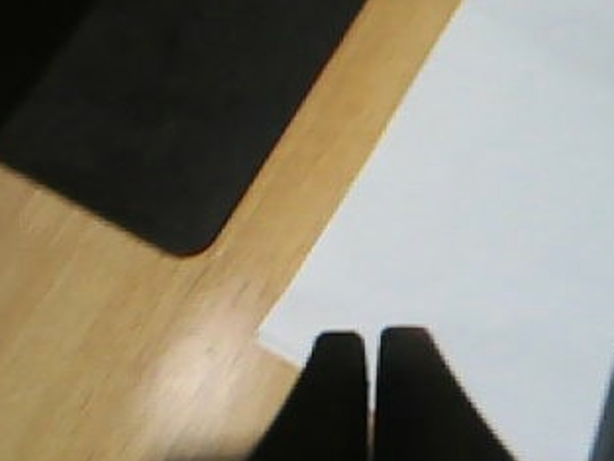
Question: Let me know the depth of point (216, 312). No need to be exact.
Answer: 29 cm

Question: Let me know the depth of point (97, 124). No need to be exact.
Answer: 32 cm

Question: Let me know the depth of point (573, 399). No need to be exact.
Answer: 27 cm

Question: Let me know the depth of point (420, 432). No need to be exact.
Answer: 9 cm

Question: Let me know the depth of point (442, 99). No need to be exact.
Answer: 30 cm

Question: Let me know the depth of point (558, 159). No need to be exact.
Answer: 29 cm

